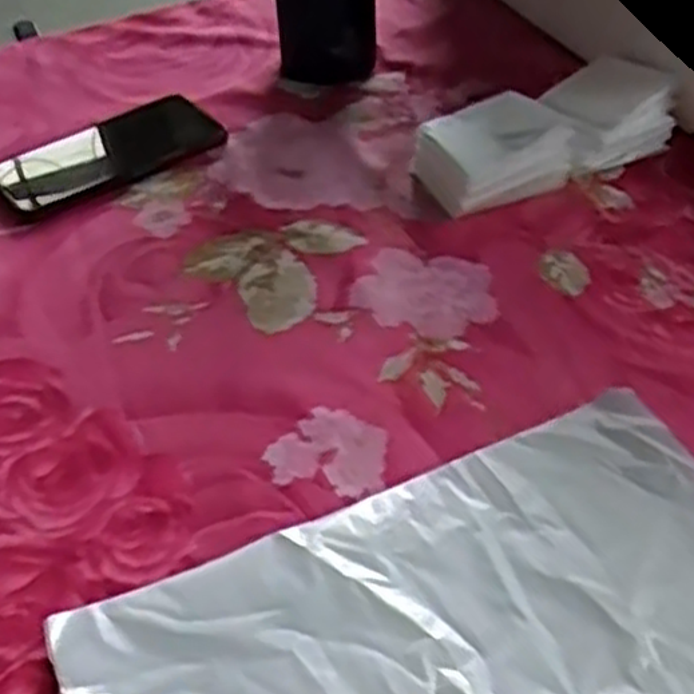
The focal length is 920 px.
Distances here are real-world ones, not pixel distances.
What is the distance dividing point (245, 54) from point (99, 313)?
30.6 cm

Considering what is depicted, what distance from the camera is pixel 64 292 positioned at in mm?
556

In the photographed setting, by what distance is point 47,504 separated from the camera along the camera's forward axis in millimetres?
455

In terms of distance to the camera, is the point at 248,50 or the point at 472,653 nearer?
the point at 472,653

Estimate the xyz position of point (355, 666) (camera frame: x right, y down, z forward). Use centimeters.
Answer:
(0.3, 13.4, 38.8)

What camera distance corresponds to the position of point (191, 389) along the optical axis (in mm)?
502

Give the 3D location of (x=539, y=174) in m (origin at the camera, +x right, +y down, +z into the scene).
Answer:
(0.126, -0.113, 0.599)

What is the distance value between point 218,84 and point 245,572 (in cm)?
42.9

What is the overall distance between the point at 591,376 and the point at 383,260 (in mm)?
146

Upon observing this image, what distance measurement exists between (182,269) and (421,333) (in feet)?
0.511

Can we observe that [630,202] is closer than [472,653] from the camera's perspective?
No

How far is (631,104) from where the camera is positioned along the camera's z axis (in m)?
0.602

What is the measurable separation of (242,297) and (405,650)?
0.785 ft

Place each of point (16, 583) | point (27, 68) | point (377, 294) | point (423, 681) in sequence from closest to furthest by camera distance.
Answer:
point (423, 681) < point (16, 583) < point (377, 294) < point (27, 68)

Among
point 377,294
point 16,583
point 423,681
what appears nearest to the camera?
point 423,681

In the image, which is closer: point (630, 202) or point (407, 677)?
point (407, 677)

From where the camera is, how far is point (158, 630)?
400 mm

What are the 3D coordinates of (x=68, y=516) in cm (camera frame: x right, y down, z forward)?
(-13.6, 8.3, 44.9)

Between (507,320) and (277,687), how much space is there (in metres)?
0.248

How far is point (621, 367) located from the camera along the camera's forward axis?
50.8cm

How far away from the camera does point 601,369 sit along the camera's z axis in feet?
1.656

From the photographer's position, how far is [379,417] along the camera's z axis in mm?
487

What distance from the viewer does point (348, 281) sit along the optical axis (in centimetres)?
55.7
